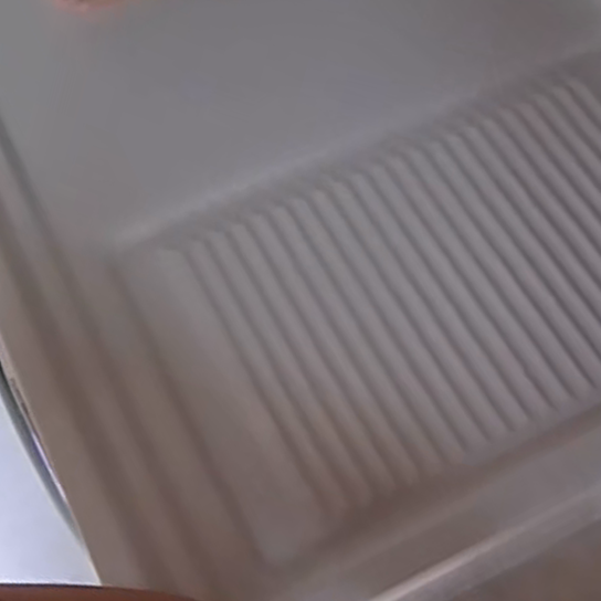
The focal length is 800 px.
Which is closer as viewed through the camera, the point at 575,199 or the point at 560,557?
the point at 575,199

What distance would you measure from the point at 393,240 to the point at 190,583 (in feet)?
0.814

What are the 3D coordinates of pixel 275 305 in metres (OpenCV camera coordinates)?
(-0.017, 0.004, 0.503)

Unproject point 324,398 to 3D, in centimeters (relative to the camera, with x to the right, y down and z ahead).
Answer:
(1.3, 5.9, 48.0)

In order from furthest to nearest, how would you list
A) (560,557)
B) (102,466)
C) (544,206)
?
1. (560,557)
2. (544,206)
3. (102,466)

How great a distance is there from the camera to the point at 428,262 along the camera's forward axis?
20.72 inches

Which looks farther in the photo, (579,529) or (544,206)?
(579,529)

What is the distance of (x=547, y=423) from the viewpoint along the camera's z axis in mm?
487

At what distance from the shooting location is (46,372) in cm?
44.8

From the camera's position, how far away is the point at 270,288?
508mm

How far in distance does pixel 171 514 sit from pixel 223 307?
0.432 ft

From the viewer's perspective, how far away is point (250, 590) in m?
0.425

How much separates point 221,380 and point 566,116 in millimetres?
307

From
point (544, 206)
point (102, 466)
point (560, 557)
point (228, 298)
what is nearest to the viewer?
point (102, 466)

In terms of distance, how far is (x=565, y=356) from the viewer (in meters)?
0.509

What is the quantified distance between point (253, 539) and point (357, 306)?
157 millimetres

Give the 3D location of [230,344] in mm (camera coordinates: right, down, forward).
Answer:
(-44, 27, 489)

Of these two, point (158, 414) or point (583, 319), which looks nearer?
point (158, 414)

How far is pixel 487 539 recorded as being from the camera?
449 millimetres

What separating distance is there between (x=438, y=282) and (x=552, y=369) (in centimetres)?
8.6

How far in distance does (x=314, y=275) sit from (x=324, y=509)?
0.484 ft

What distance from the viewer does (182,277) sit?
501 mm

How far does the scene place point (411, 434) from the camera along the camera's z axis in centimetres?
47.5
